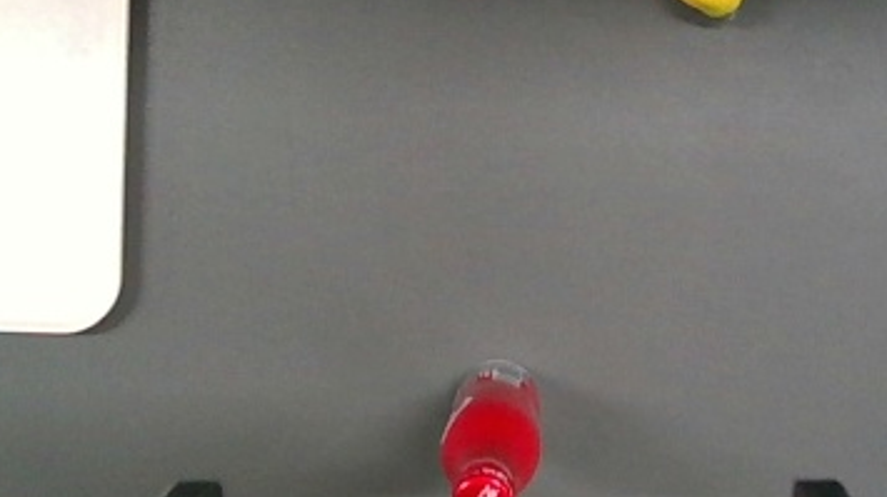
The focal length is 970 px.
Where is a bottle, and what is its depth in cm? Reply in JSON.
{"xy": [493, 428], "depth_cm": 48.5}
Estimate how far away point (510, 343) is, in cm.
60.8
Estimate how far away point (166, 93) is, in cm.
60.0
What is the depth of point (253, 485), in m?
0.602
